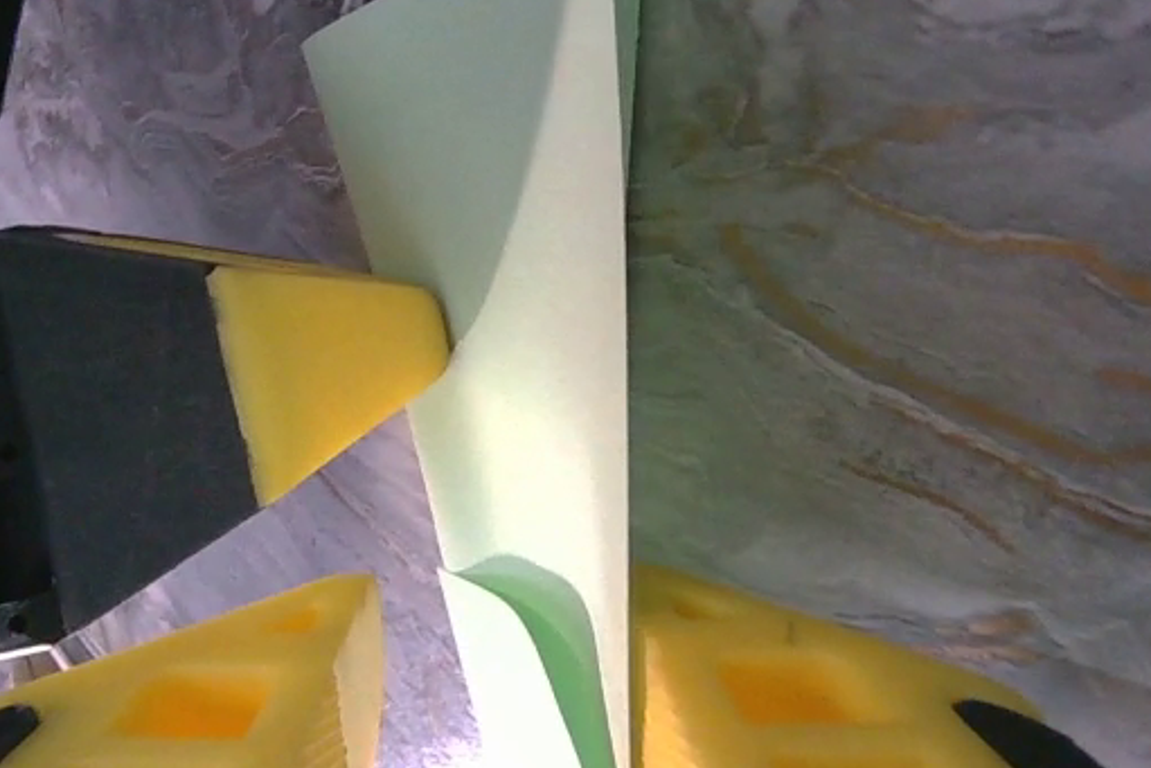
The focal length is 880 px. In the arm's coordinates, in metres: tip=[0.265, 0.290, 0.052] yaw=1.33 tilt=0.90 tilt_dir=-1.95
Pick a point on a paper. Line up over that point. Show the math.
Paper: pixel (474, 91)
Going straight down, the gripper lands at: (708, 488)
Gap right in the image ~ -0.042 m
Gap up in the image ~ 0.047 m
Image right, in the arm's axes = (cos(yaw), sin(yaw)) = (cos(1.33), sin(1.33)) = (0.238, 0.971)
Image up, in the arm's axes = (-sin(yaw), cos(yaw)) = (-0.971, 0.238)
Move = gap right * image right + gap up * image up = -0.042 * (0.238, 0.971) + 0.047 * (-0.971, 0.238) = (-0.056, -0.030) m
Target = tip + move = (0.265, 0.290) + (-0.056, -0.030) = (0.209, 0.260) m
Length of the move = sqrt((-0.056)**2 + (-0.030)**2) = 0.064 m
Lined up before the move (within 0.02 m)? 0.064 >= 0.02, so no
